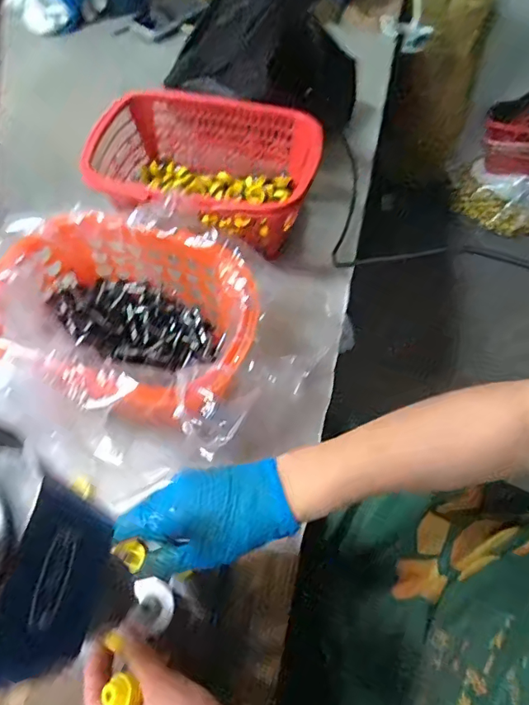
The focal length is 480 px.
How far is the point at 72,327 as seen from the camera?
0.524 metres

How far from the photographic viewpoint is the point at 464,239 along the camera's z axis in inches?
59.74

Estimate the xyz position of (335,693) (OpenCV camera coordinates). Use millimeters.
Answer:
(64, 309, 416)

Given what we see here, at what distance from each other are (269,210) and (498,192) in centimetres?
113.3

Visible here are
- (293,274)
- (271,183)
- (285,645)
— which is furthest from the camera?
(271,183)

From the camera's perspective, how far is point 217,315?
55.5cm

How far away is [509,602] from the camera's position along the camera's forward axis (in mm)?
368

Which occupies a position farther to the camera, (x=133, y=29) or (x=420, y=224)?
(x=420, y=224)

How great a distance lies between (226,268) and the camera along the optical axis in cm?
49.6

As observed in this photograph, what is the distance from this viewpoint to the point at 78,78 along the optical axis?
1.038 m

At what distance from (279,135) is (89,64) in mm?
587

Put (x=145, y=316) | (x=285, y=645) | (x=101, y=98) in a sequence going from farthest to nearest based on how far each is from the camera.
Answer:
(x=101, y=98) > (x=145, y=316) > (x=285, y=645)

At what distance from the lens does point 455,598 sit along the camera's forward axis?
0.413 meters

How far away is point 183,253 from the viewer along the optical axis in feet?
1.663

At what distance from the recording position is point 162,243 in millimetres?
505

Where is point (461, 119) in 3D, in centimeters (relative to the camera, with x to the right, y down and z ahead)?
(51.5, -60.7, 128.8)

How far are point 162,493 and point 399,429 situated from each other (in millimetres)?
178

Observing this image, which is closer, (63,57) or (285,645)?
(285,645)

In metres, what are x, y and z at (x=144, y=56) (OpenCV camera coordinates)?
(-0.241, -0.590, 1.000)

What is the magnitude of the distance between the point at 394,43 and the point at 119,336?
86.4 centimetres

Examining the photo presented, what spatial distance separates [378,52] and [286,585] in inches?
39.61

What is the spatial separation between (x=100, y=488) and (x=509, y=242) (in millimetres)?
1498

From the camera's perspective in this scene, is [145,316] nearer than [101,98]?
Yes
